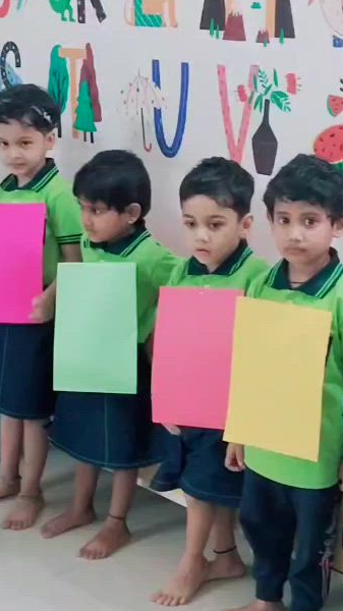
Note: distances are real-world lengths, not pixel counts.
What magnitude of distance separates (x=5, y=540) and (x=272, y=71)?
3.91 feet

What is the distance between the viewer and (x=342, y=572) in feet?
7.20

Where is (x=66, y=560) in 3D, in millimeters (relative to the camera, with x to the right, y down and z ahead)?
(-231, 562, 2518)

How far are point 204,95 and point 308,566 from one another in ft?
3.54

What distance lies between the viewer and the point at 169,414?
2269 millimetres

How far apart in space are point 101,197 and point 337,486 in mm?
747

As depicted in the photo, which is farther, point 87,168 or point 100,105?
point 100,105

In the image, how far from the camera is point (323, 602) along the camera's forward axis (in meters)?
2.13

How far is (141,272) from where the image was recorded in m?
2.37

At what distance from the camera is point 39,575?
2453 mm

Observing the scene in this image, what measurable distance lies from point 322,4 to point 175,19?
427 mm

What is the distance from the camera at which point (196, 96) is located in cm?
260

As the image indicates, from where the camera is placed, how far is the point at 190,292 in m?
2.21

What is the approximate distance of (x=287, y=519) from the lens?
2.14 metres

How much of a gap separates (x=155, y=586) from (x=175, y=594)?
0.08 metres

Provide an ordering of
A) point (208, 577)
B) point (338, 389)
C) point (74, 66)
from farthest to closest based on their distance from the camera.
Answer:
point (74, 66) > point (208, 577) > point (338, 389)

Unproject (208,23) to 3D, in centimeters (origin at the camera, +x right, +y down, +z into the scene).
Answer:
(8, -61, 254)

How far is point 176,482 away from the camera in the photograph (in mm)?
2423

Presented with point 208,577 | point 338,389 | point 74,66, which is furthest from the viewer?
point 74,66

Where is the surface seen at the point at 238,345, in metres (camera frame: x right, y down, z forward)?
(0.12, 0.07, 2.09)

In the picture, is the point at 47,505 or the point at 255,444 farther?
the point at 47,505

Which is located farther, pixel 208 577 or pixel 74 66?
pixel 74 66

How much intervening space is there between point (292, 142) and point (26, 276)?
0.65m
